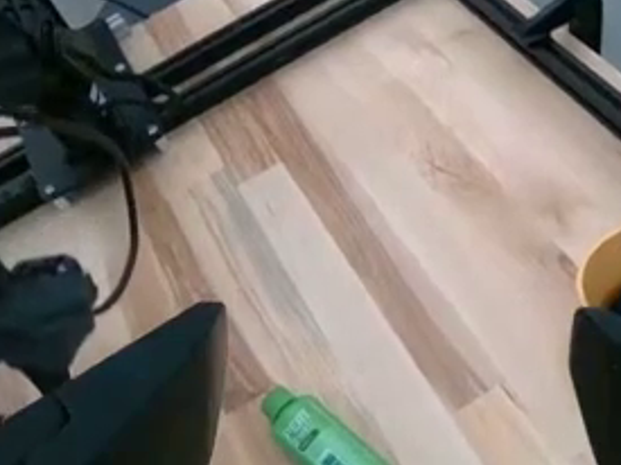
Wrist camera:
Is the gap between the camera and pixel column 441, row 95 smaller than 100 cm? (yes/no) Yes
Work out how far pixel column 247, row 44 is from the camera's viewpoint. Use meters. 0.731 m
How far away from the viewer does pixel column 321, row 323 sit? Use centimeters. 54.4 cm
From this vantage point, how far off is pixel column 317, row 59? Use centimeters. 70.5 cm
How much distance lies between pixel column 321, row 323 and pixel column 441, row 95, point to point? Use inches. 9.1 in
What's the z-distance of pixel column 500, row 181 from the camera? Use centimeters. 57.0 cm
